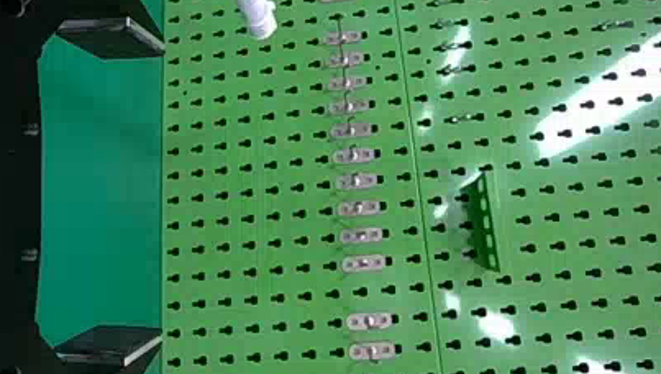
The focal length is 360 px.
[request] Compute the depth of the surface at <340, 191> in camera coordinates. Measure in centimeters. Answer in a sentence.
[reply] I'd say 66.4 centimeters.
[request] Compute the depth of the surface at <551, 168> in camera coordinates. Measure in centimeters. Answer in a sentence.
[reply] I'd say 62.5 centimeters.
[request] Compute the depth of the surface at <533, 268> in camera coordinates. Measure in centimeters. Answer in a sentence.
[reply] I'd say 59.8 centimeters.
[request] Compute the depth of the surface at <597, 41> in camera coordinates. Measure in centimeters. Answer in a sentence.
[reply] I'd say 65.7 centimeters.
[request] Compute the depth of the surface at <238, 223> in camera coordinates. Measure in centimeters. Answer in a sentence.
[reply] I'd say 67.6 centimeters.
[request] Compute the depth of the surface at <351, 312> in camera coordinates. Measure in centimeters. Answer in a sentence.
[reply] I'd say 62.2 centimeters.
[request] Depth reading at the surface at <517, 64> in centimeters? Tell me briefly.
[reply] Looks like 67.3 centimeters.
